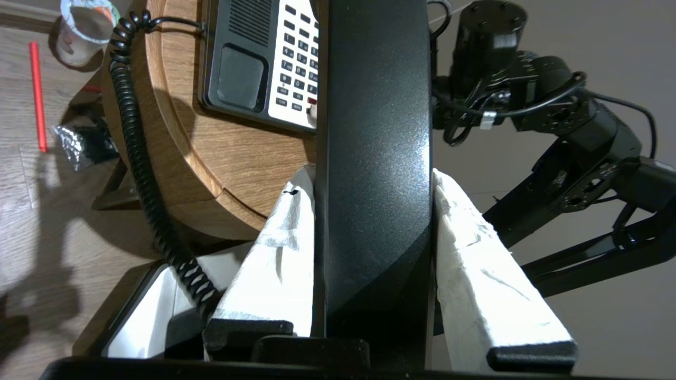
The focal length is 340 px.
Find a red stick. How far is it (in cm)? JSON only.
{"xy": [36, 94], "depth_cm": 71.2}
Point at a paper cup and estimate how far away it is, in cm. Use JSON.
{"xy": [79, 29], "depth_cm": 65.7}
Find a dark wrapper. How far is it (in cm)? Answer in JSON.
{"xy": [79, 145], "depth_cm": 76.0}
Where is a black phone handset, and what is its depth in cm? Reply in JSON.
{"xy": [374, 105], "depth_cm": 9.7}
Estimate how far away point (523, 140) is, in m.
0.880
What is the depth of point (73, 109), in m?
0.761
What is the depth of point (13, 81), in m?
0.693
